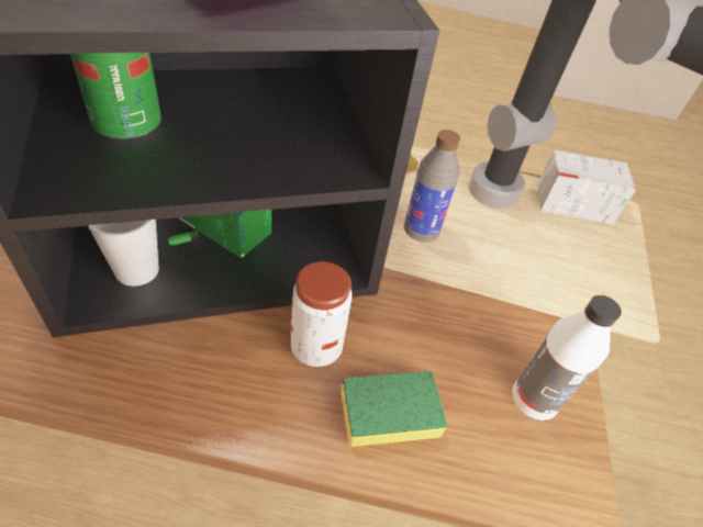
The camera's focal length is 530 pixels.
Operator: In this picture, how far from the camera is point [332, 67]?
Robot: It's 73.2 cm away.
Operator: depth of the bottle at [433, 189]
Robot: Close to 71.7 cm.
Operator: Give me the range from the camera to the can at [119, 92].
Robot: 53.2 cm.
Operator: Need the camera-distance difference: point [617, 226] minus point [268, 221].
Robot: Approximately 14.5 cm.
